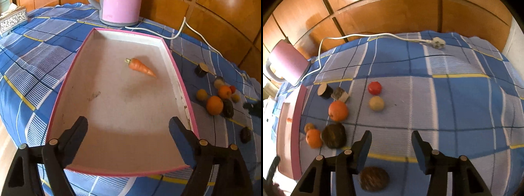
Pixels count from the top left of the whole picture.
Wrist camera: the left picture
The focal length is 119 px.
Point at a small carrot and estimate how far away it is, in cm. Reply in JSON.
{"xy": [141, 67], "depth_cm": 22.1}
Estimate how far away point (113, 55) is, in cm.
25.4
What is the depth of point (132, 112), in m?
0.172
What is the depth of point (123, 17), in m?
0.342
